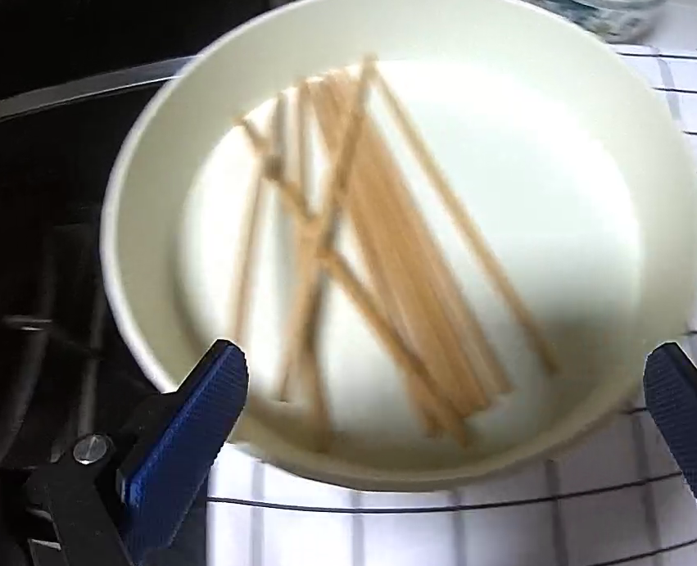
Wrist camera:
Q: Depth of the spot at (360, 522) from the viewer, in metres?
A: ~0.219 metres
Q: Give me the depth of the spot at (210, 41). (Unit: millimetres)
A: ~369 millimetres
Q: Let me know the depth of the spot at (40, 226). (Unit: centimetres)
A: ~27.1 centimetres
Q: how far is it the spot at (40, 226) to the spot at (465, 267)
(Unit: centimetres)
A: ~25.5 centimetres
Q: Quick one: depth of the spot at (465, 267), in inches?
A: ~9.9 inches
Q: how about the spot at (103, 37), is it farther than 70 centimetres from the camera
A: no
